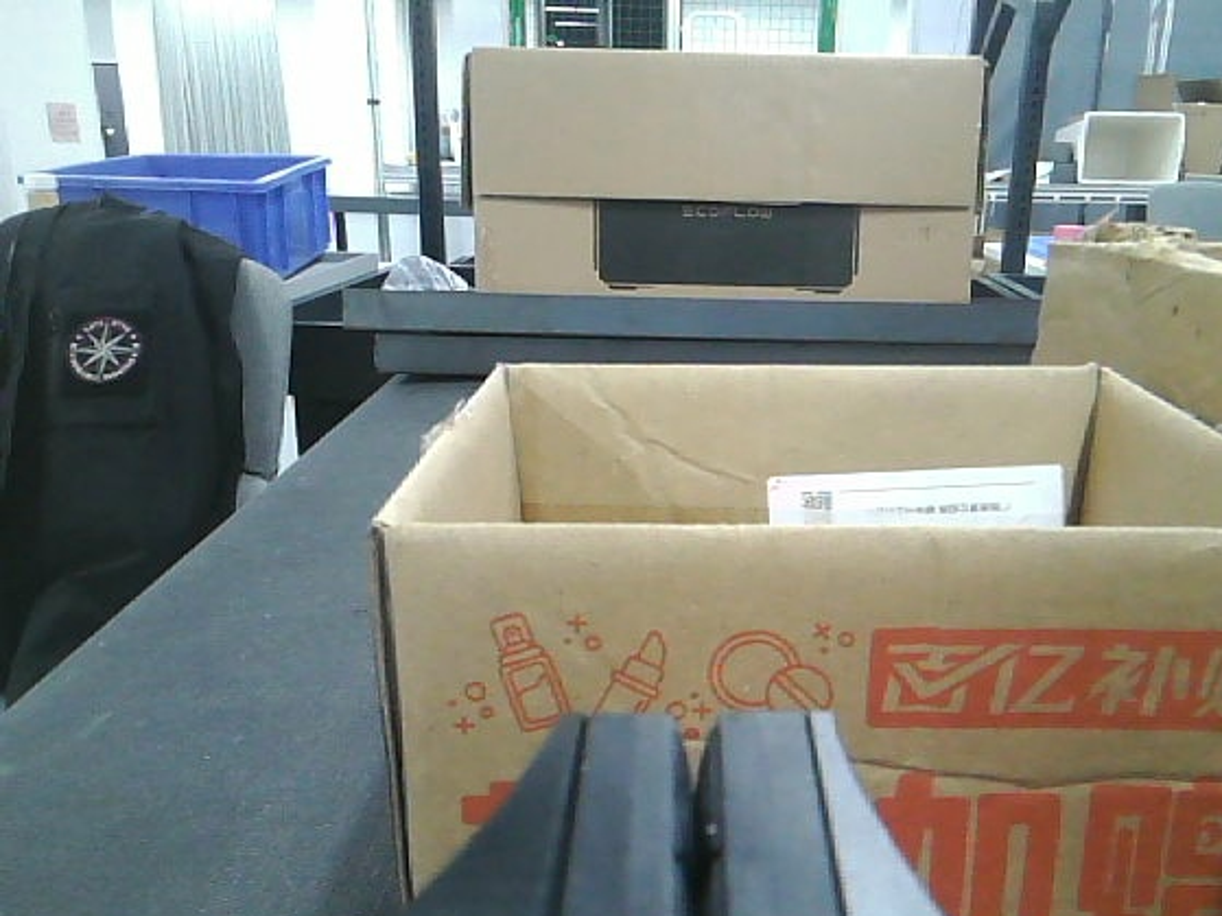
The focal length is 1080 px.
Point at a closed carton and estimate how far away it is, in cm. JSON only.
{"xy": [724, 167], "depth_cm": 97.6}
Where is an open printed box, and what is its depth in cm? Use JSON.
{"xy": [875, 678], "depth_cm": 22.6}
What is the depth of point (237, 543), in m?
0.655
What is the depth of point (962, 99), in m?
0.961
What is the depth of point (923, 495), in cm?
35.7
